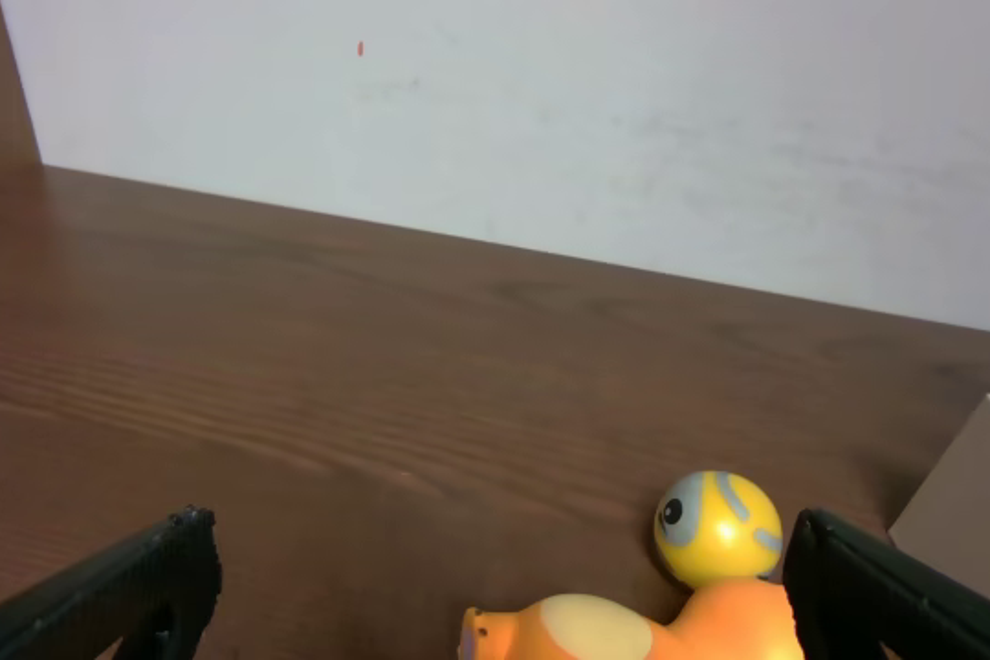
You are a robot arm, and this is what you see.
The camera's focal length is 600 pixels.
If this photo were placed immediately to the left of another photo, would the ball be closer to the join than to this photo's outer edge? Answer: yes
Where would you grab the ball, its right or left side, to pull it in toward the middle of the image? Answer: left
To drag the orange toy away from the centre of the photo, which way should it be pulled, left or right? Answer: right
